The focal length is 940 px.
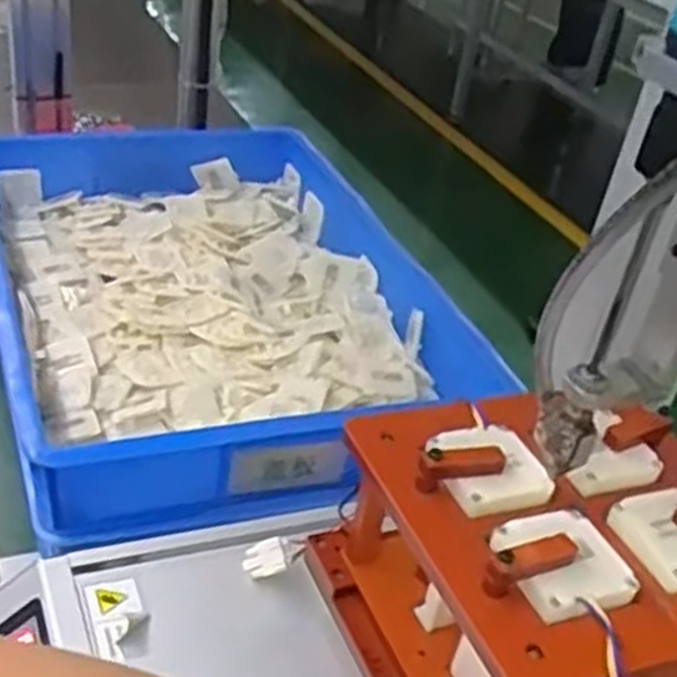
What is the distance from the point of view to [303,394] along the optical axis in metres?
0.814

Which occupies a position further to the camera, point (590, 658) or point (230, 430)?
point (230, 430)

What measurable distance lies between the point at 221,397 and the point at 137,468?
0.149 meters

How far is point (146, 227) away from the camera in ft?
3.394

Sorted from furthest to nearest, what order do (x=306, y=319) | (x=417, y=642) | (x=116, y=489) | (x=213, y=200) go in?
(x=213, y=200) → (x=306, y=319) → (x=116, y=489) → (x=417, y=642)

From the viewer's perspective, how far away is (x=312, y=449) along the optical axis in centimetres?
72.4

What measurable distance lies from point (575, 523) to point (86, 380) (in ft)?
1.586

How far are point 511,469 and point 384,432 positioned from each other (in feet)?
0.230

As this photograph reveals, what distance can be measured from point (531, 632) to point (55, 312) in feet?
2.004

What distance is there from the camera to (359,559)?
0.545 metres

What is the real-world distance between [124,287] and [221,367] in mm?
159

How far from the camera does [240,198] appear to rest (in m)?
1.114

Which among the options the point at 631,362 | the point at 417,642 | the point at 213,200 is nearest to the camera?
the point at 631,362

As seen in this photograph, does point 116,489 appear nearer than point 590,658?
No

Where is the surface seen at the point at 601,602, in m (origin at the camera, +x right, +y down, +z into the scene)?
(0.118, 0.119, 0.420)

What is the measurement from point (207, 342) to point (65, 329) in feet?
0.436

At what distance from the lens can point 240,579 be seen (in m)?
0.594

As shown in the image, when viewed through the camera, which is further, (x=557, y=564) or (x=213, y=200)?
(x=213, y=200)

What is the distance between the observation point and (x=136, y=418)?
76.4cm

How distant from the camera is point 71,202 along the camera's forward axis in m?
1.044

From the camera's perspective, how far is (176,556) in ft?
1.973

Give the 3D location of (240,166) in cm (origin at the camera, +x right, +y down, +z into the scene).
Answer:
(-11.9, -20.4, 112.9)

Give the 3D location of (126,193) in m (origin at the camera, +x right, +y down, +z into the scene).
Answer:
(-0.242, -0.164, 1.067)
